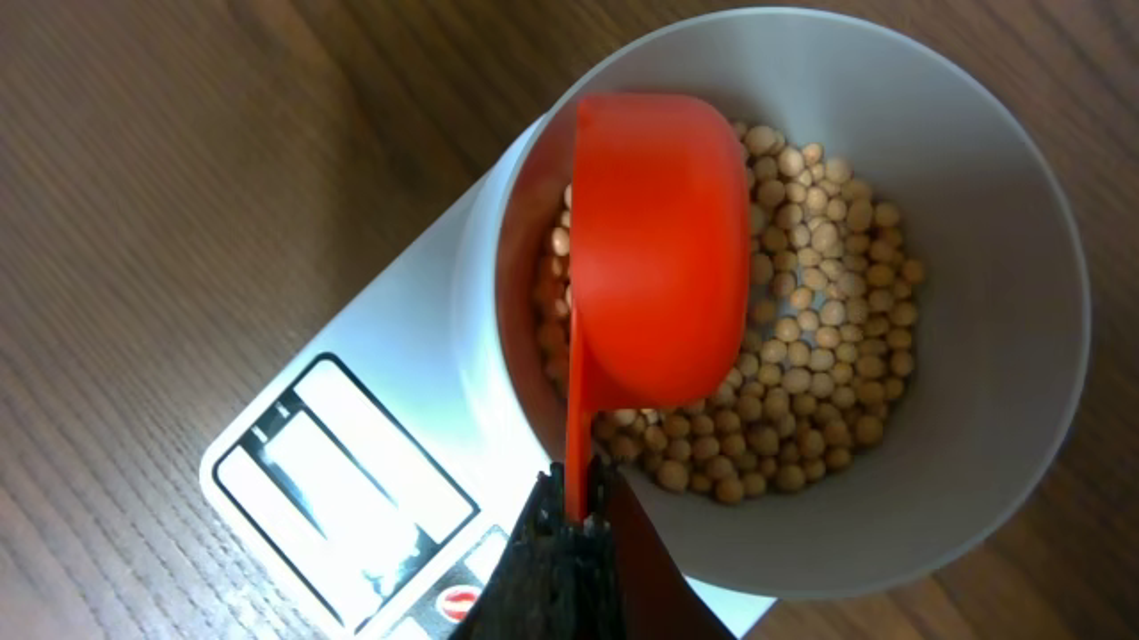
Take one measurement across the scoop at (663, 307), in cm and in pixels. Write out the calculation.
Physical span ≈ 2.9 cm
Endpoints: (574, 306), (745, 309)
Apparent span = √((745 - 574)² + (309 - 306)²) = 171 px
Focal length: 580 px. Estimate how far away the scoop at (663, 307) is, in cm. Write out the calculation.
Depth = focal length × physical span / apparent span = 580 × 2.9 / 171 = 9.8 cm
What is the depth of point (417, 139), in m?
0.207
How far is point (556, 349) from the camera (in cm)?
14.0
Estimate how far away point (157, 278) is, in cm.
20.0
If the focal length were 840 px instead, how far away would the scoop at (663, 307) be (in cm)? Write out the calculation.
Depth = focal length × physical span / apparent span = 840 × 2.9 / 171 = 14.2 cm
